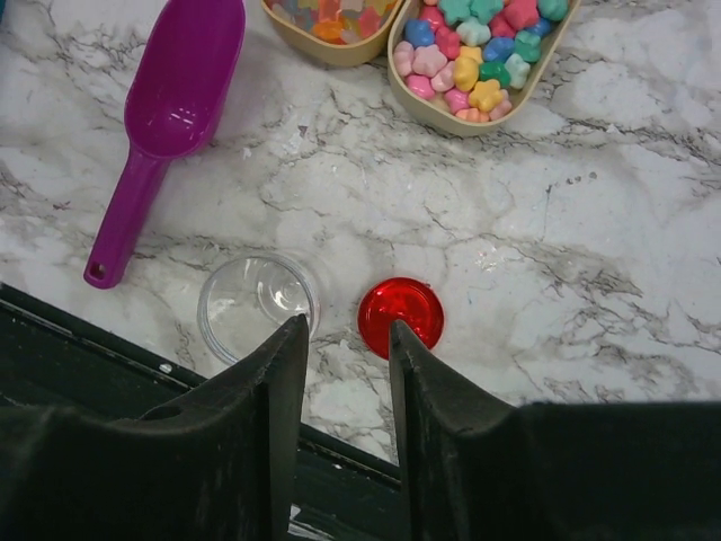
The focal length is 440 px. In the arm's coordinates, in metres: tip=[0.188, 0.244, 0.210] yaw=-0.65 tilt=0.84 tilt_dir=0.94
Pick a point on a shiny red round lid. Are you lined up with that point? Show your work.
Shiny red round lid: pixel (407, 299)
Going straight down, the gripper lands at: (363, 291)
Offset right in the picture ~ 0.033 m
Offset up in the picture ~ -0.006 m
Picture right, in the arm's axes = (cos(yaw), sin(yaw)) = (cos(-0.65), sin(-0.65)) = (0.796, -0.605)
Picture up, in the arm's axes = (-sin(yaw), cos(yaw)) = (0.605, 0.796)
Move = offset right * picture right + offset up * picture up = 0.033 * (0.796, -0.605) + (-0.006) * (0.605, 0.796) = (0.023, -0.025) m
Target = tip + move = (0.188, 0.244) + (0.023, -0.025) = (0.211, 0.219) m
Distance to move = sqrt(0.023**2 + (-0.025)**2) = 0.034 m
Lined up (within 0.02 m)? 0.034 >= 0.02, so no
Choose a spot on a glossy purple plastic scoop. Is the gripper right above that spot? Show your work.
Glossy purple plastic scoop: pixel (178, 90)
Going straight down, the gripper lands at: (363, 291)
Offset right in the picture ~ -0.130 m
Offset up in the picture ~ 0.148 m
Picture right, in the arm's axes = (cos(yaw), sin(yaw)) = (cos(-0.65), sin(-0.65)) = (0.796, -0.605)
Picture up, in the arm's axes = (-sin(yaw), cos(yaw)) = (0.605, 0.796)
Move = offset right * picture right + offset up * picture up = -0.130 * (0.796, -0.605) + 0.148 * (0.605, 0.796) = (-0.014, 0.196) m
Target = tip + move = (0.188, 0.244) + (-0.014, 0.196) = (0.174, 0.440) m
Distance to move = sqrt((-0.014)**2 + 0.196**2) = 0.196 m
Lined up (within 0.02 m)? 0.196 >= 0.02, so no
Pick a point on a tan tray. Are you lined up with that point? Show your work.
Tan tray: pixel (426, 113)
Going straight down, the gripper lands at: (363, 291)
Offset right in the picture ~ 0.046 m
Offset up in the picture ~ 0.126 m
Picture right, in the arm's axes = (cos(yaw), sin(yaw)) = (cos(-0.65), sin(-0.65)) = (0.796, -0.605)
Picture up, in the arm's axes = (-sin(yaw), cos(yaw)) = (0.605, 0.796)
Move = offset right * picture right + offset up * picture up = 0.046 * (0.796, -0.605) + 0.126 * (0.605, 0.796) = (0.113, 0.072) m
Target = tip + move = (0.188, 0.244) + (0.113, 0.072) = (0.301, 0.316) m
Distance to move = sqrt(0.113**2 + 0.072**2) = 0.134 m
Lined up (within 0.02 m)? 0.134 >= 0.02, so no
